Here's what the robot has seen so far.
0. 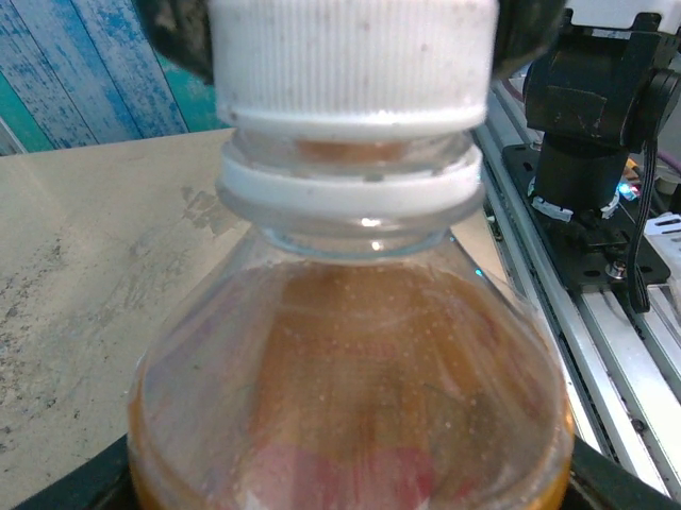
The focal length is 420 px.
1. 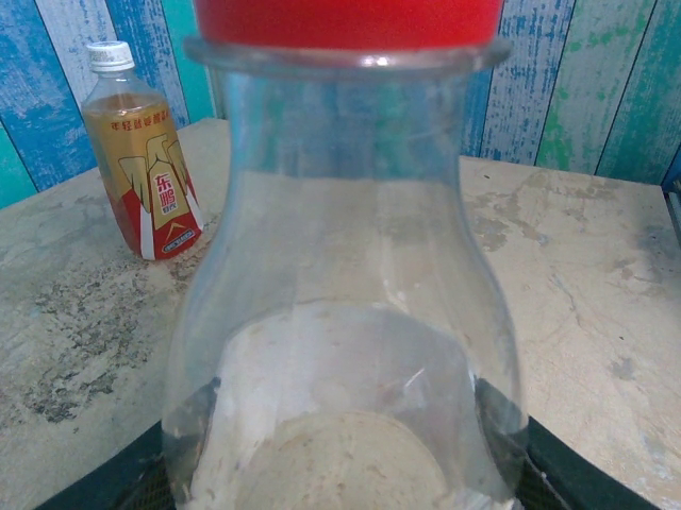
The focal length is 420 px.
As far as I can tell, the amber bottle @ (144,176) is 34.6 cm from the camera.
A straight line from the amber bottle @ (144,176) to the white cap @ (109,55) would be 9.2 cm long.
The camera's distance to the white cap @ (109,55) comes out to 31.0 cm.
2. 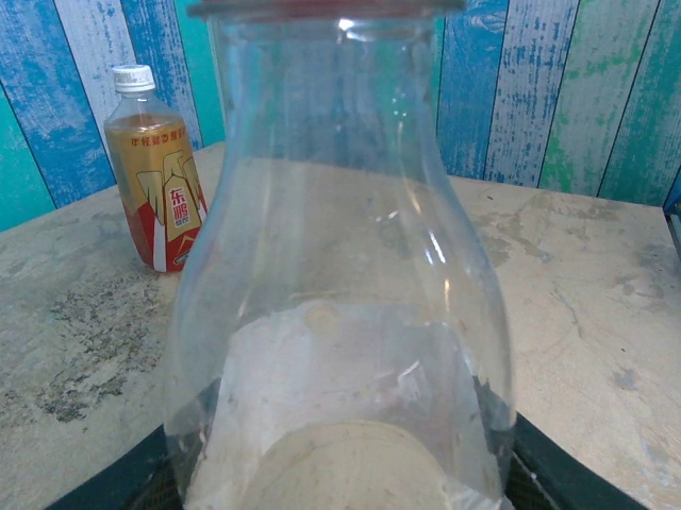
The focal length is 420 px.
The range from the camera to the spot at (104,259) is 43.2 cm.
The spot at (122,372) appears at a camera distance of 30.0 cm.
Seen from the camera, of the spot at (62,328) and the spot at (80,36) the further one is the spot at (80,36).
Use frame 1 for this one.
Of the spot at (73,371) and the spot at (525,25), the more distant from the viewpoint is the spot at (525,25).
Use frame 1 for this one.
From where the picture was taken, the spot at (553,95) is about 55.2 cm away.
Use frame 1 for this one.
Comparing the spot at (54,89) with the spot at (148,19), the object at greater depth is the spot at (148,19).
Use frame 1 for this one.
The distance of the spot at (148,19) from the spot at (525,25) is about 53.9 cm.
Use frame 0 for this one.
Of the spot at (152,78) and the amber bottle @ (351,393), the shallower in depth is the amber bottle @ (351,393).
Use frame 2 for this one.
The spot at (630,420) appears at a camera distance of 25.8 cm.
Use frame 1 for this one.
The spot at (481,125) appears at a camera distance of 61.5 cm.
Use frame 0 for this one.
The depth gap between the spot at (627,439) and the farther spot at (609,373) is 3.6 cm.
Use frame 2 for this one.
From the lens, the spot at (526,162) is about 61.5 cm away.
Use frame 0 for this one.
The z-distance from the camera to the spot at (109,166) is 55.0 cm.
